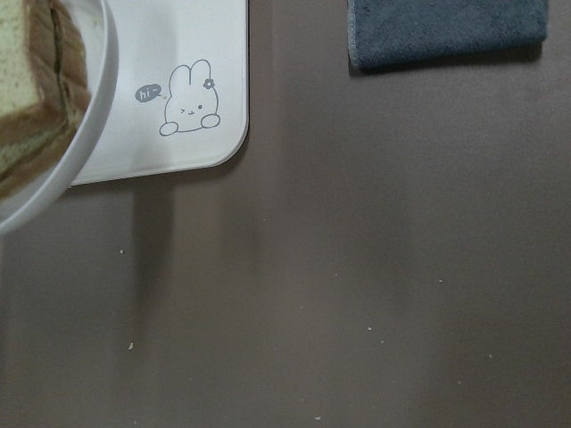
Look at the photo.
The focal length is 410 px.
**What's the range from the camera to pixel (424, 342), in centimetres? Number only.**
26.1

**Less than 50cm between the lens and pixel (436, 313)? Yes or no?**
yes

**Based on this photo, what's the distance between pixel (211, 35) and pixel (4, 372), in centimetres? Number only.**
37.0

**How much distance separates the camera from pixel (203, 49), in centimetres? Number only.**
35.8

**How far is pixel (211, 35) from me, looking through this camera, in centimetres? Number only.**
35.7

